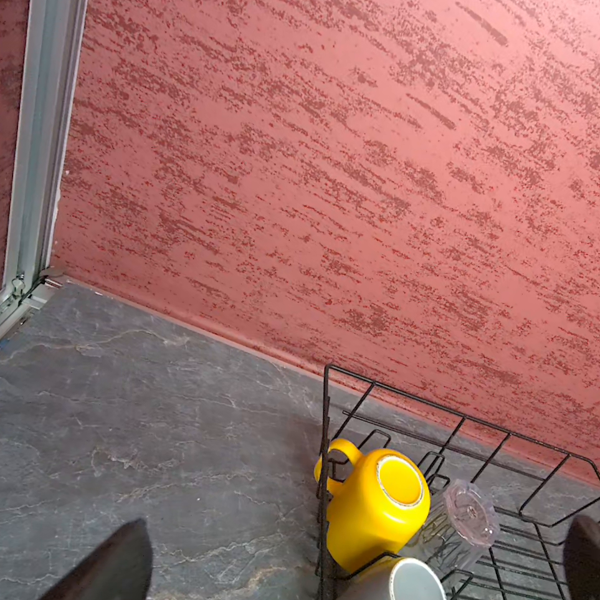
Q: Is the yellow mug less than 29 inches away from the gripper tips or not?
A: Yes
